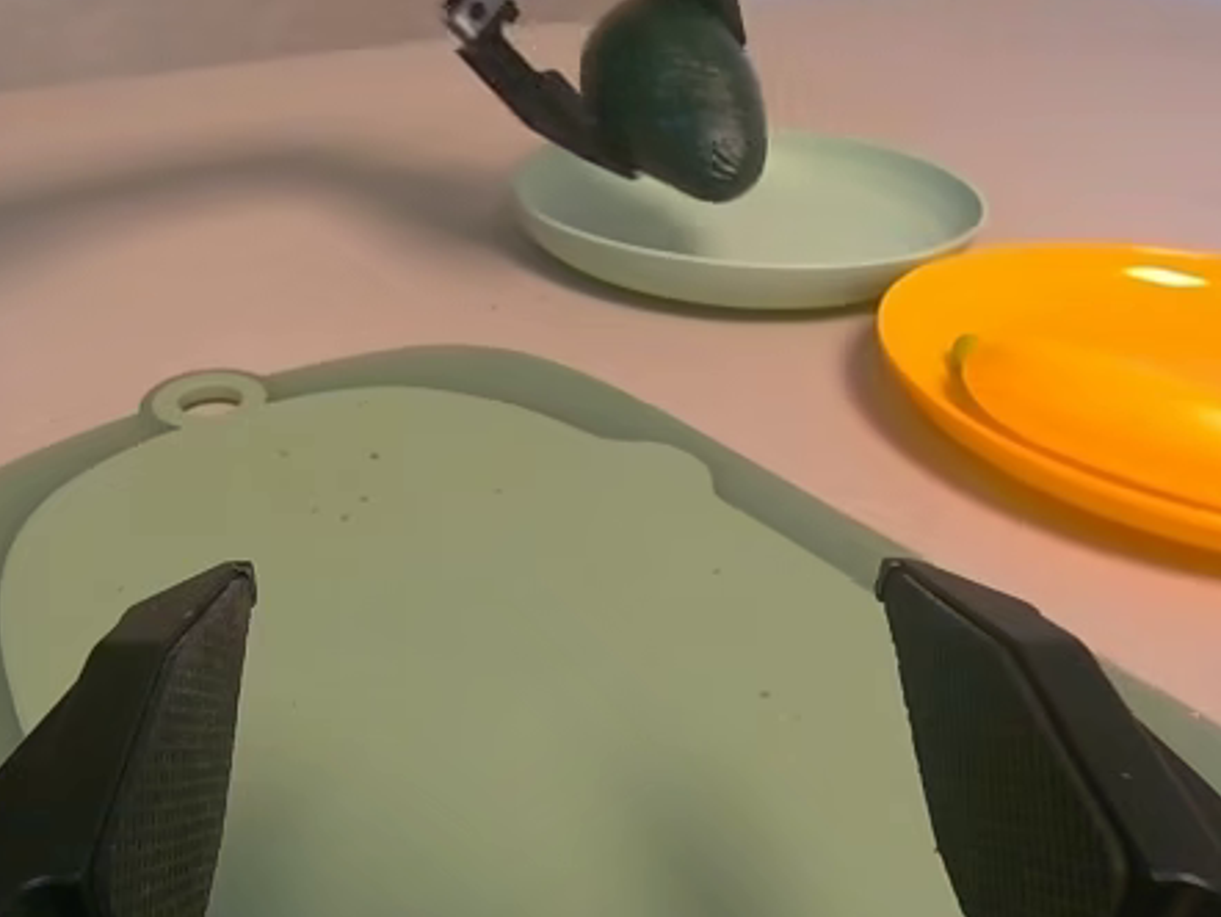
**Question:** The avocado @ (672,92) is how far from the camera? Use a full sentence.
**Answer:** The distance from the camera to the avocado @ (672,92) is 38.0cm.

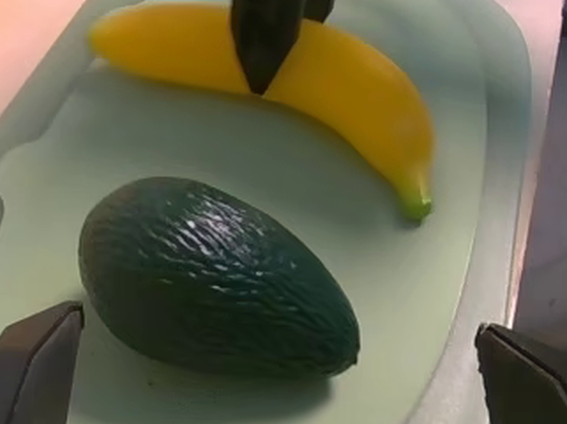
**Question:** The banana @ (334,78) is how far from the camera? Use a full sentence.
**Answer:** The distance from the camera to the banana @ (334,78) is 28.2cm.

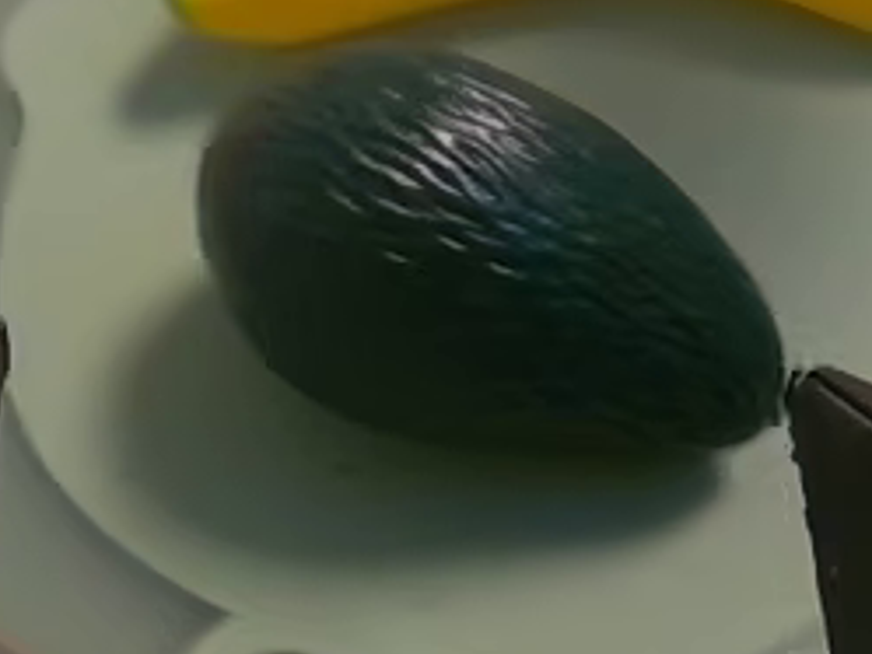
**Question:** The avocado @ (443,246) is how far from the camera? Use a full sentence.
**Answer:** The distance from the camera to the avocado @ (443,246) is 18.6cm.

